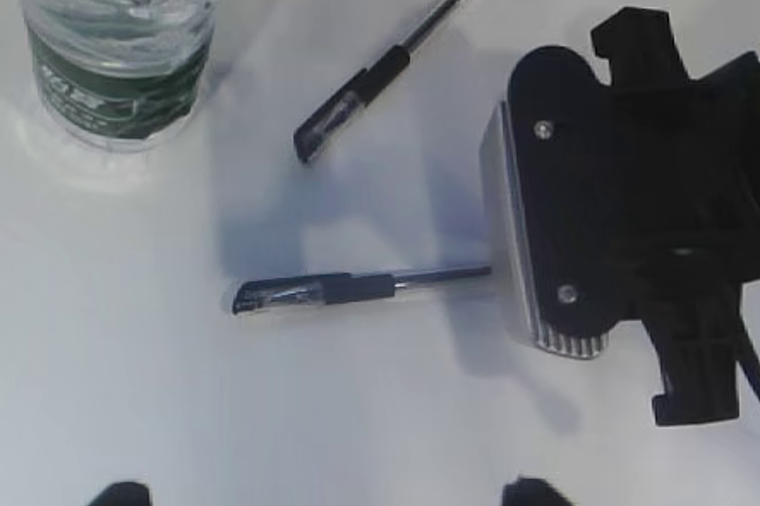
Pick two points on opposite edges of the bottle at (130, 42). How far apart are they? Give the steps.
Real span ~ 5.4 cm
Edges: (31, 42), (210, 42)
Span in the image = 210 - 31 = 179 px
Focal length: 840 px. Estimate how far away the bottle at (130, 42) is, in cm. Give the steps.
Depth = focal length * real span / span in the image = 840 * 5.4 / 179 = 25.3 cm
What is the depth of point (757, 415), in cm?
39.2
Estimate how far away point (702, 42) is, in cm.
41.4
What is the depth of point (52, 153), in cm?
33.1
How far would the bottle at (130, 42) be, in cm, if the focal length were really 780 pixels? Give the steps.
Depth = focal length * real span / span in the image = 780 * 5.4 / 179 = 23.5 cm
